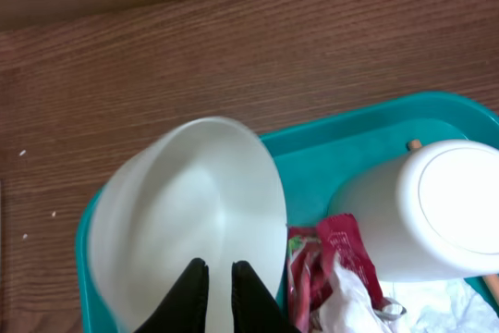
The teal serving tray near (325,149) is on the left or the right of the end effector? right
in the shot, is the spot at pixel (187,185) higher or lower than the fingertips higher
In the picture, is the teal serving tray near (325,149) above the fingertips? yes
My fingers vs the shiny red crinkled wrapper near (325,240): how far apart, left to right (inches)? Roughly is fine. right 2 inches
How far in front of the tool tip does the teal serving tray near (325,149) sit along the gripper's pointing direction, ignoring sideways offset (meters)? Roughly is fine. ~0.13 meters
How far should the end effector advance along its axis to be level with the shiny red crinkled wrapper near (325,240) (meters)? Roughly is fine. ~0.06 meters
